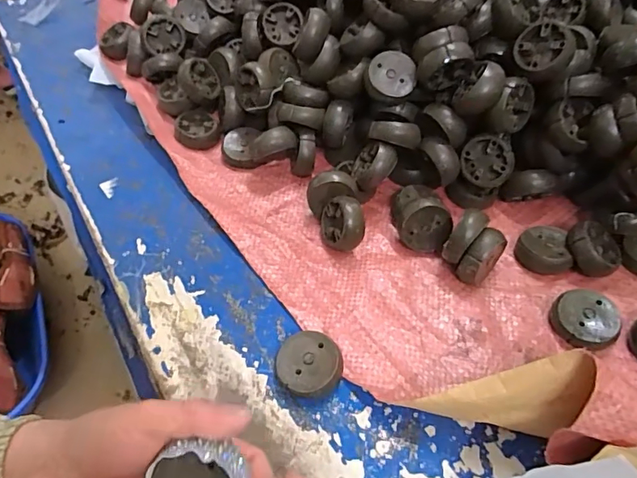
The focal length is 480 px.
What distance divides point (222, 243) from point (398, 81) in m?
0.23

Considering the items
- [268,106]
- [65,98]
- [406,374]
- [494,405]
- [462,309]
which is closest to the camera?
[494,405]

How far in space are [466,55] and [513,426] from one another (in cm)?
31.6

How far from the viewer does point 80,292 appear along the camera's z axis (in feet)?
3.95

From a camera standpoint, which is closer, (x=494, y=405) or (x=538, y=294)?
(x=494, y=405)

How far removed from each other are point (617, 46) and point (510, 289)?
0.23 m

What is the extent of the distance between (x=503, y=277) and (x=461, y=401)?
16.5 cm

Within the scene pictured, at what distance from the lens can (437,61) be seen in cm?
44.9

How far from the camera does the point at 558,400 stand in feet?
1.01

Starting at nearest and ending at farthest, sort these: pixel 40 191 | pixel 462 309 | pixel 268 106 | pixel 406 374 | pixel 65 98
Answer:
pixel 406 374, pixel 462 309, pixel 268 106, pixel 65 98, pixel 40 191

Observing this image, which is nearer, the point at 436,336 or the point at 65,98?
the point at 436,336

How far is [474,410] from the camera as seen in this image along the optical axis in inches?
12.96

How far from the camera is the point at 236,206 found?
1.639 ft

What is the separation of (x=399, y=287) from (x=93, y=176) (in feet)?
1.17

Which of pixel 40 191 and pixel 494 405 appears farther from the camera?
pixel 40 191

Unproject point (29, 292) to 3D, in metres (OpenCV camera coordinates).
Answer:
(-0.610, 0.113, 1.003)

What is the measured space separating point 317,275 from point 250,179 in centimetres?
15.1

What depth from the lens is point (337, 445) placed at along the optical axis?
0.35m

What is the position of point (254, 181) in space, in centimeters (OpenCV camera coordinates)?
(-7.1, -6.4, 53.0)

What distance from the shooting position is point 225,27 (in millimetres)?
574

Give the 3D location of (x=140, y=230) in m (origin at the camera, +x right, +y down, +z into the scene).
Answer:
(-0.180, -0.008, 0.481)

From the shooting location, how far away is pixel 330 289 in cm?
43.6

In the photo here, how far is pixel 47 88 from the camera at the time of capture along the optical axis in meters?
0.64
